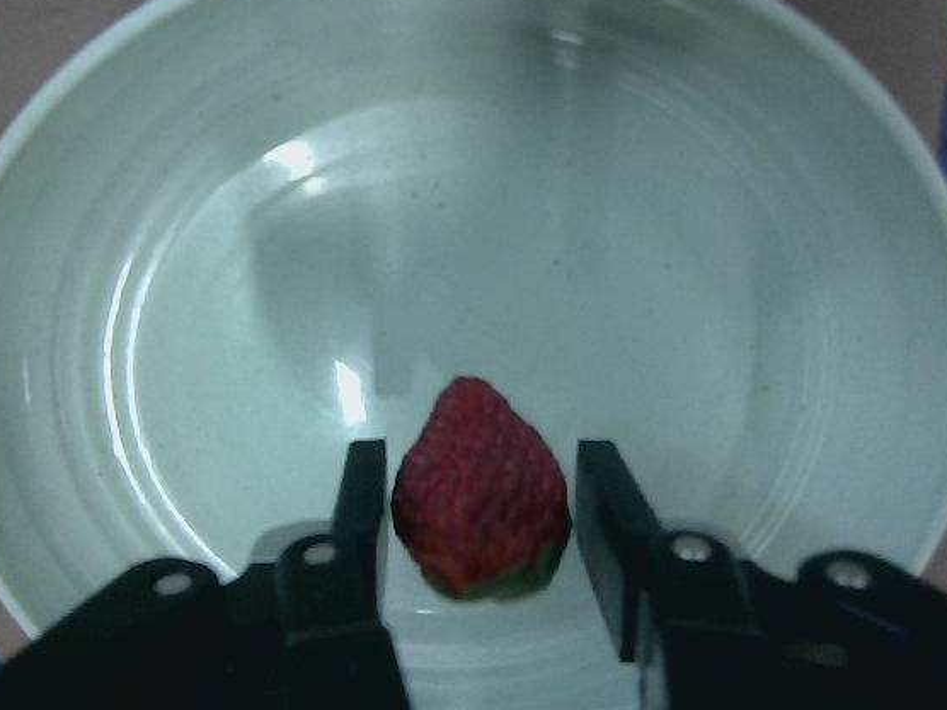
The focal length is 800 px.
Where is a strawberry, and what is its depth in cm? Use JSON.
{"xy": [479, 509], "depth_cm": 13.3}
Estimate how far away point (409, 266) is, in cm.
15.5
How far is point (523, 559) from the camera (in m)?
0.134
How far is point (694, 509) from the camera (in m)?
0.179
